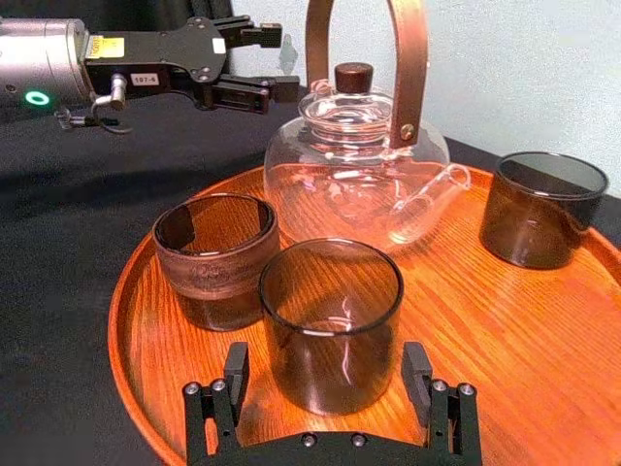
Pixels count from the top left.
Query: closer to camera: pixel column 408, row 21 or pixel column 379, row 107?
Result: pixel column 408, row 21
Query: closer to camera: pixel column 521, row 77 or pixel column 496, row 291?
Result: pixel column 496, row 291
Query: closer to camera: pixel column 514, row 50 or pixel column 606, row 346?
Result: pixel column 606, row 346
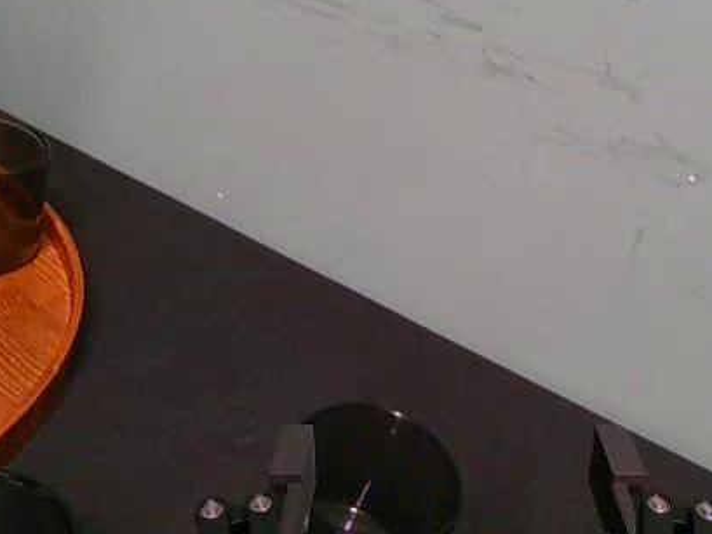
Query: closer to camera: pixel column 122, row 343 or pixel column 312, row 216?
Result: pixel column 122, row 343
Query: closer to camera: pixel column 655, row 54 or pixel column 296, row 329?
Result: pixel column 655, row 54
